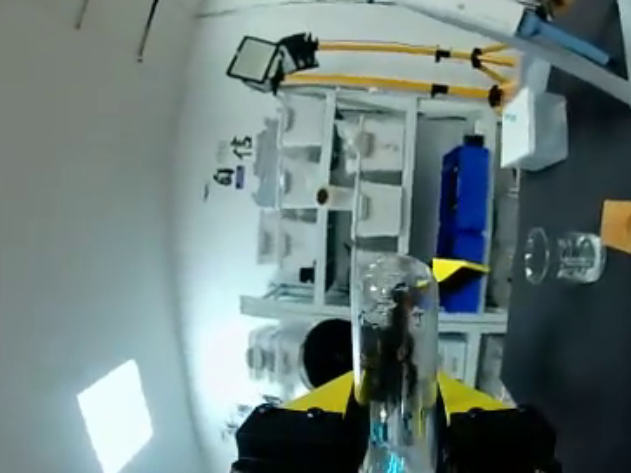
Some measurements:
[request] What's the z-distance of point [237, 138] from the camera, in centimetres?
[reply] ~248.7 centimetres.
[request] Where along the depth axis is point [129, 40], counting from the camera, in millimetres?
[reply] ~1846 millimetres.
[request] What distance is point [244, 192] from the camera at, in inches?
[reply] ~98.8 inches.
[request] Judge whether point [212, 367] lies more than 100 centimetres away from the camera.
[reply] Yes.
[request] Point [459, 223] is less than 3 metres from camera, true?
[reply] Yes.
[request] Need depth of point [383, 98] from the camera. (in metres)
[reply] ~2.103 metres.
